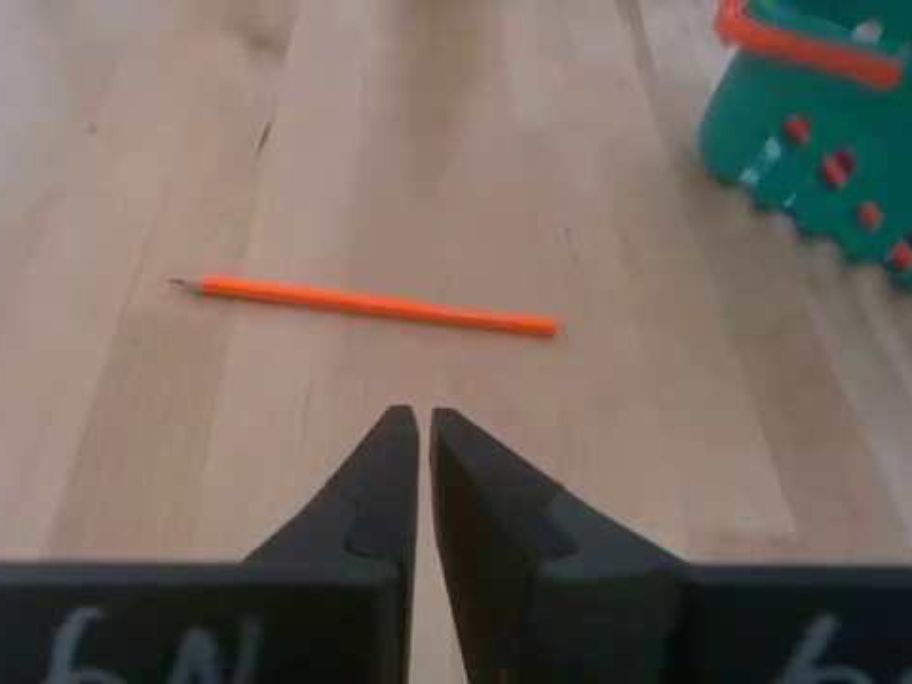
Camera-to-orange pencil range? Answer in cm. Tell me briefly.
The camera is 27.7cm from the orange pencil.
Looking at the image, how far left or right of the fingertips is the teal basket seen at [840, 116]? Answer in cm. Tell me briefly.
Roughly 21.4cm to the right.
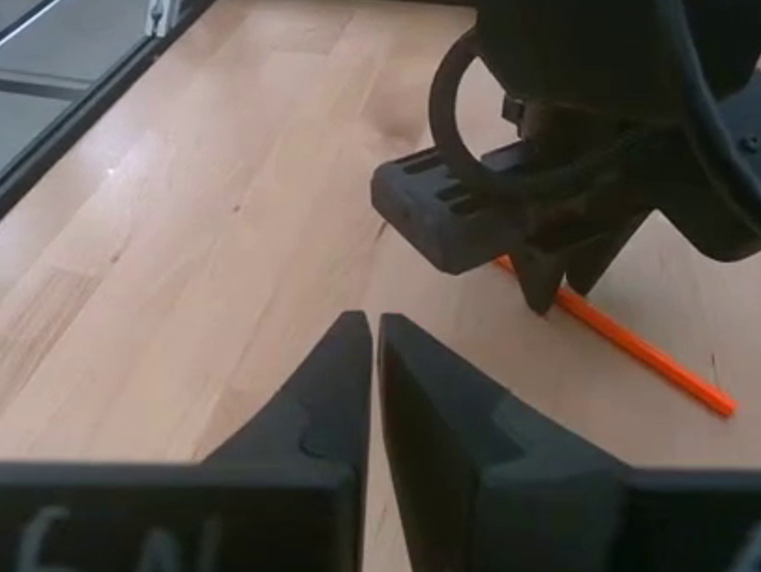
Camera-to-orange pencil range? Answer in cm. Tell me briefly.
The camera is 25.3cm from the orange pencil.
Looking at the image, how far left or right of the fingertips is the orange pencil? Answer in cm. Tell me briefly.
Roughly 15.9cm to the right.
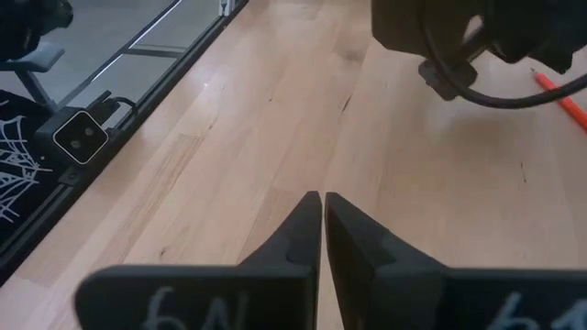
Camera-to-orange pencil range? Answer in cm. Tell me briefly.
The camera is 28.5cm from the orange pencil.
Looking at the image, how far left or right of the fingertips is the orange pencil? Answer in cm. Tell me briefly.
Roughly 25.2cm to the right.
